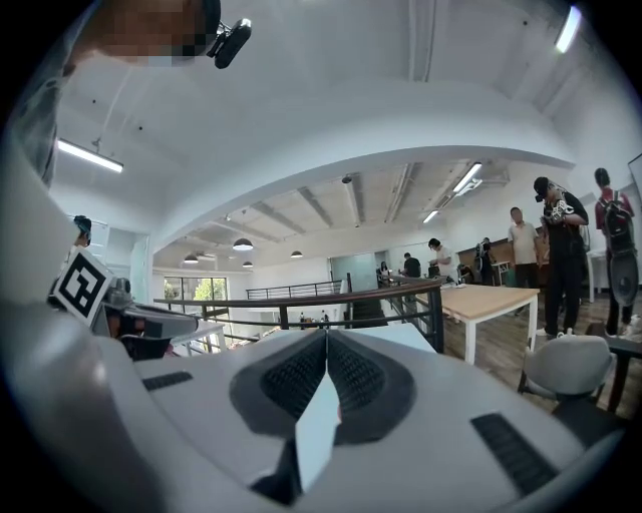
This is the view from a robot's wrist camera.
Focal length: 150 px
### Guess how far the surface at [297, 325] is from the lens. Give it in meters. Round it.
1.3 meters

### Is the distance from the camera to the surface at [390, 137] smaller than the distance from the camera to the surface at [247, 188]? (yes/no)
Yes

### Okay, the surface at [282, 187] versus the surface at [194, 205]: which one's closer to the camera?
The surface at [282, 187]

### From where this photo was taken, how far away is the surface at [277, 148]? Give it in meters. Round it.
1.5 meters

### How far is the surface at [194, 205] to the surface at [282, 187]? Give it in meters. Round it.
1.7 meters

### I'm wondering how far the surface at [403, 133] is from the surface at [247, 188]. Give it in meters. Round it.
1.7 meters

